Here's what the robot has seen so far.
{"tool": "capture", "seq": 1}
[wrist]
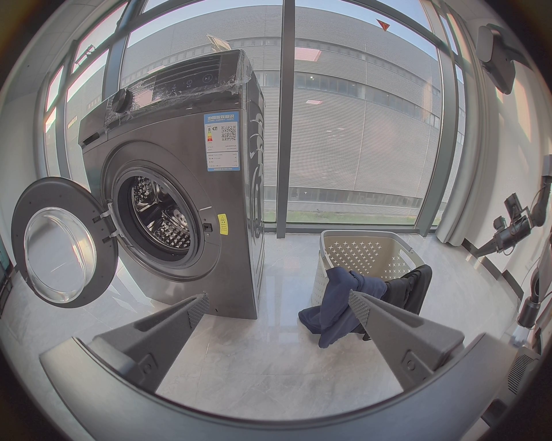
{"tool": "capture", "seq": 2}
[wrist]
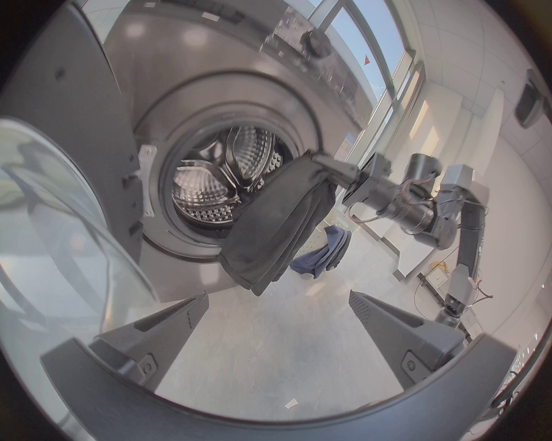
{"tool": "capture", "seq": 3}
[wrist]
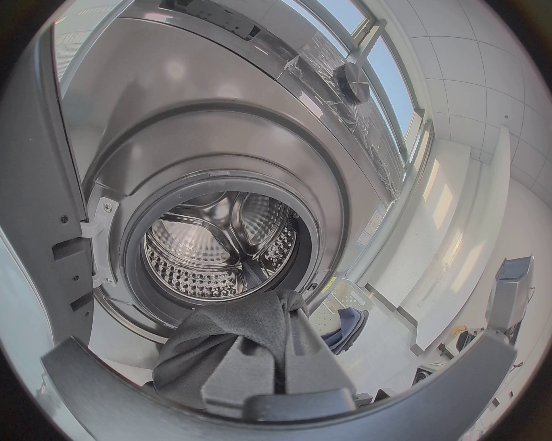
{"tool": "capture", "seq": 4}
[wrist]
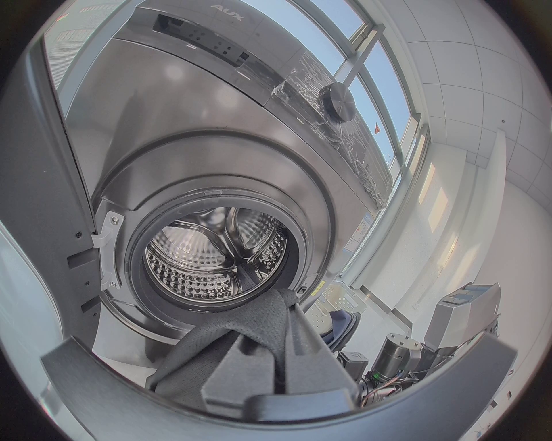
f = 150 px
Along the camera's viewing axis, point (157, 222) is fifteen centimetres out.
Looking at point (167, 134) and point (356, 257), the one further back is point (356, 257).
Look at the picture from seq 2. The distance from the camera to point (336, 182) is twenty-two centimetres.
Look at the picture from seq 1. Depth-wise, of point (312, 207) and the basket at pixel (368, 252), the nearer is the basket at pixel (368, 252).
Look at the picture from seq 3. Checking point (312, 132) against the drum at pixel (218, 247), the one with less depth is point (312, 132).
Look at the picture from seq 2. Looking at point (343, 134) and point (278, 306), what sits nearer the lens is point (343, 134).
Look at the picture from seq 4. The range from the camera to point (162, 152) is thirteen centimetres.
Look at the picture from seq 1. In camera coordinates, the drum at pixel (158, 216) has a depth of sixty-two centimetres.
